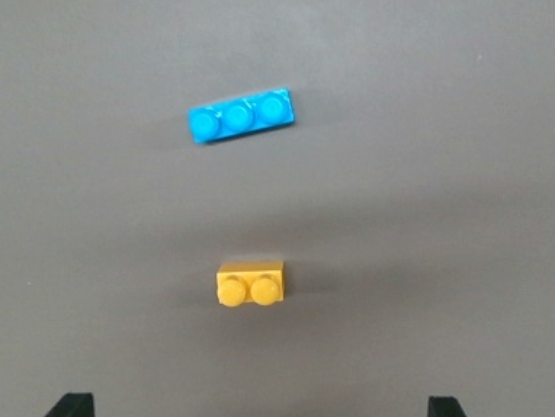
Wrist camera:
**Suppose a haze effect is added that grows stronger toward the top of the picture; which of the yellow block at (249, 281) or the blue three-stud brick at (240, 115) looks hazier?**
the blue three-stud brick

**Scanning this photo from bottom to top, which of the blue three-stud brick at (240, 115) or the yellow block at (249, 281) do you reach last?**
the blue three-stud brick

